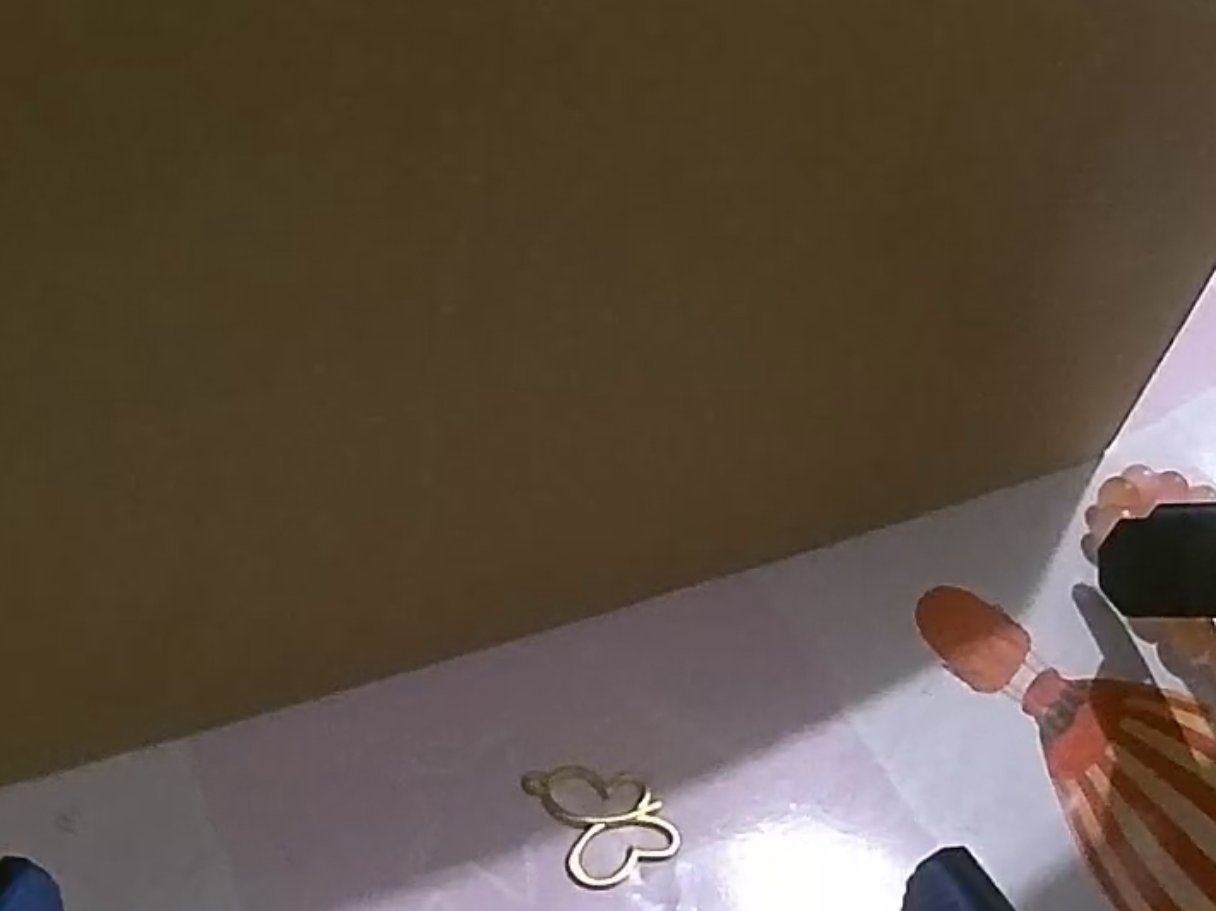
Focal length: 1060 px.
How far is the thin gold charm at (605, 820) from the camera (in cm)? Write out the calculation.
True span ≈ 1.8 cm
Edge pixels: (575, 764), (634, 874)
Span in pixels = √((634 - 575)² + (874 - 764)²) = 125 px
Depth = focal length × true span / span in pixels = 1060 × 1.8 / 125 = 15.3 cm
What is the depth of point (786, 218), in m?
0.112
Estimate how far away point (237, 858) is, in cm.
13.5
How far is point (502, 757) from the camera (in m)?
0.150
